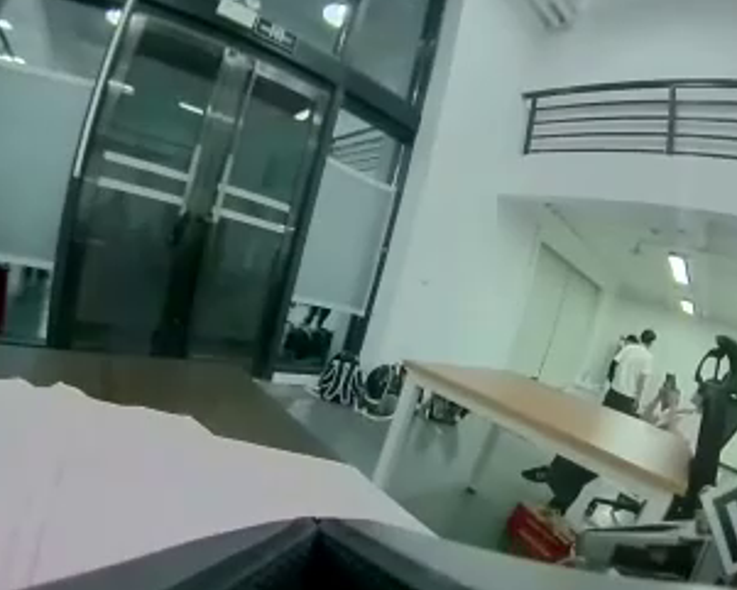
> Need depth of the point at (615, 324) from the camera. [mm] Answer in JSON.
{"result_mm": 6368}
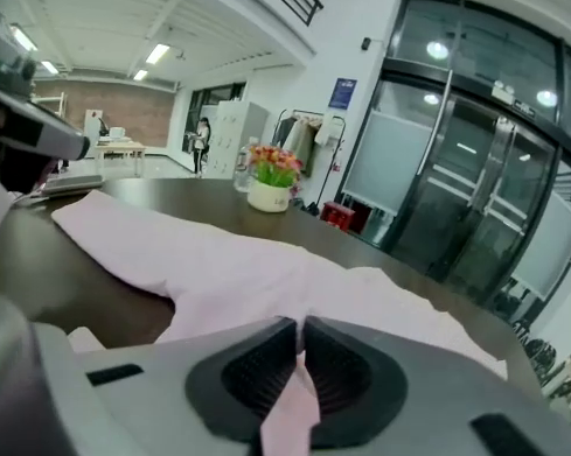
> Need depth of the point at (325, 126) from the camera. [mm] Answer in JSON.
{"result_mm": 1924}
